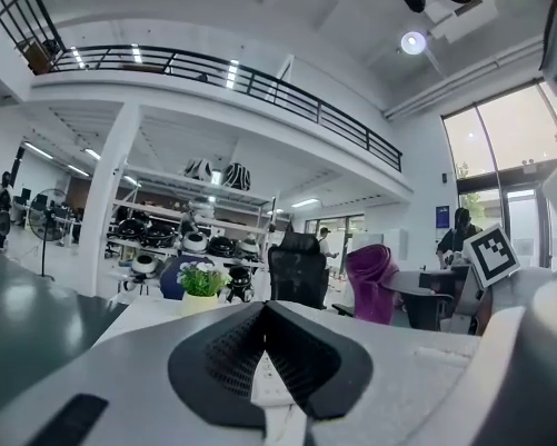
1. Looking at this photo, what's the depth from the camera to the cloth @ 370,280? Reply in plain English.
Looks like 0.22 m.
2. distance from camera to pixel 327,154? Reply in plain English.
It's 2.36 m away.
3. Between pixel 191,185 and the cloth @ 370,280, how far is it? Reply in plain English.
Around 2.20 m.
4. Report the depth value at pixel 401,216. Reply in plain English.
The depth is 3.48 m.
